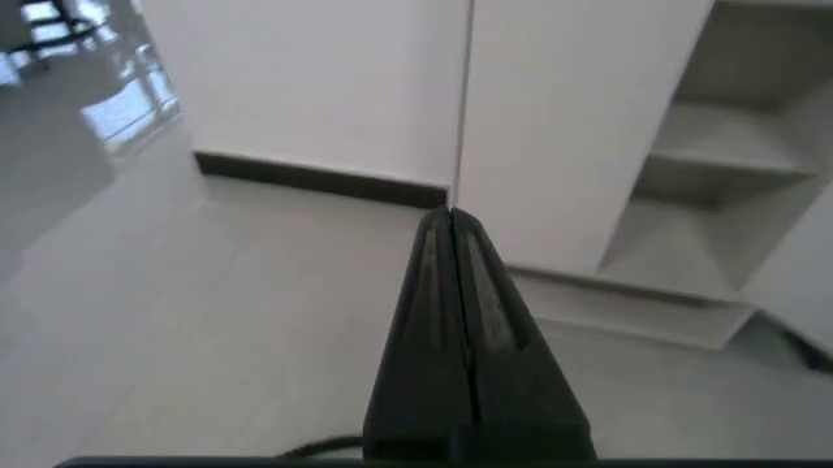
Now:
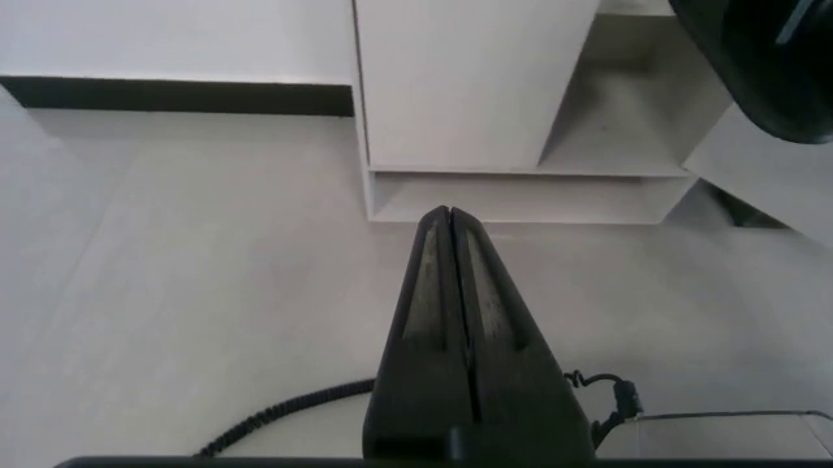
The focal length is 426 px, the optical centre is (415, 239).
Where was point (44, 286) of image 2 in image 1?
[187, 310]
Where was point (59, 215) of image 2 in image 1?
[207, 257]
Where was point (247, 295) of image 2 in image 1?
[332, 346]
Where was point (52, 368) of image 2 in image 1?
[180, 374]
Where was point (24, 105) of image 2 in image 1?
[204, 172]
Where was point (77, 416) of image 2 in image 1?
[189, 416]
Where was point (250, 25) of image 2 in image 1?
[374, 134]
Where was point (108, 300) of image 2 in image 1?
[228, 330]
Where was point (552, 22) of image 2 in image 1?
[609, 166]
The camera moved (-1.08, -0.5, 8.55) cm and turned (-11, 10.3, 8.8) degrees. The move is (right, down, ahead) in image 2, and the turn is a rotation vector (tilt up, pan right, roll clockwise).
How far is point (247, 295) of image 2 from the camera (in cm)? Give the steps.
Same point in image 1: (332, 346)
Lens distortion: small
With the camera's turn undone = (332, 346) rotated by (11, -10.3, -8.8) degrees = (265, 283)
Parallax in x = 265 - 247 = 18 px
Pixels from centre = 265 - 415 = -150 px
Depth = (focal length * move right - pixels from centre * move ahead) / parallax = (426 * (-1.08) - (-150) * 8.55) / 18 = (-460.08 - (-1282.5)) / 18 = 822.42 / 18 = 45.7 cm
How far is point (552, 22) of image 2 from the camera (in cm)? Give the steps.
Same point in image 1: (609, 166)
Lens distortion: small
With the camera's turn undone = (609, 166) rotated by (11, -10.3, -8.8) degrees = (512, 62)
Parallax in x = 512 - 552 = -40 px
Pixels from centre = 512 - 415 = 97 px
Depth = (focal length * move right - pixels from centre * move ahead) / parallax = (426 * (-1.08) - 97 * 8.55) / (-40) = (-460.08 - 829.35) / (-40) = -1289.43 / (-40) = 32.2 cm
